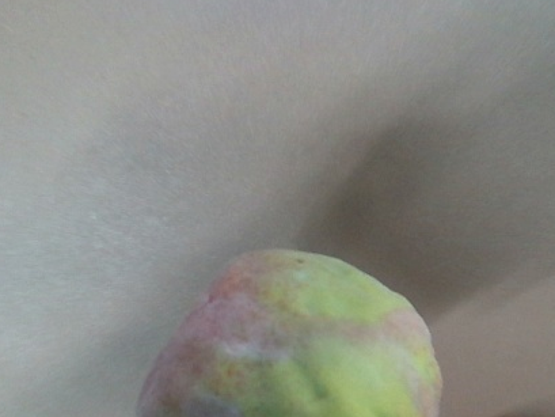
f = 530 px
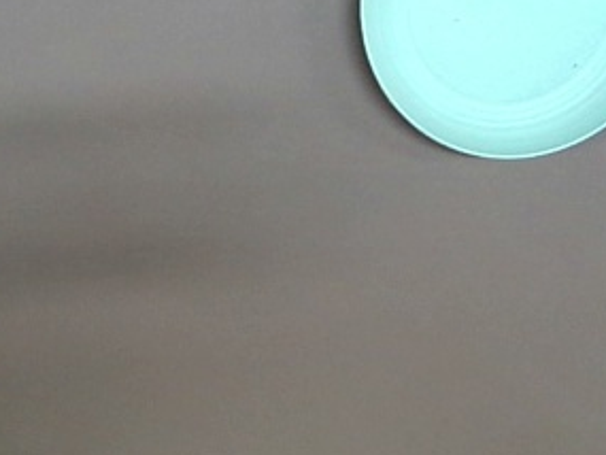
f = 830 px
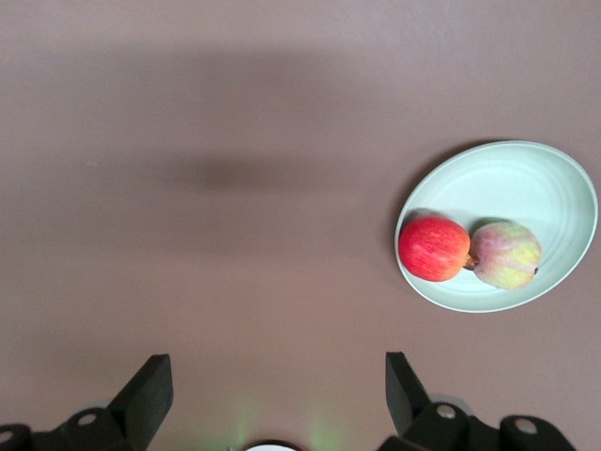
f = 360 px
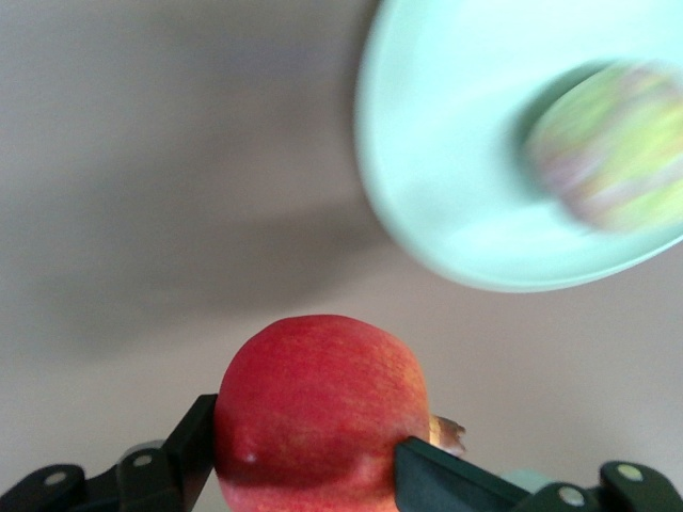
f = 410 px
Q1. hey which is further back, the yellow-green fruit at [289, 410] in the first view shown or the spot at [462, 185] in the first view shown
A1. spot at [462, 185] in the first view shown

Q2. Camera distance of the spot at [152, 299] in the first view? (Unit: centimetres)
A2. 21.9

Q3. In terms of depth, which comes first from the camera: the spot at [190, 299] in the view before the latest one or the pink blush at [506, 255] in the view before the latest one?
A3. pink blush at [506, 255] in the view before the latest one

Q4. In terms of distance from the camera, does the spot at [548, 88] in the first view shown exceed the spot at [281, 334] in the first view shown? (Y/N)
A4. Y

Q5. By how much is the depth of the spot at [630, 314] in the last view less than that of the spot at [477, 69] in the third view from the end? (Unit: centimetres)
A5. 29.8

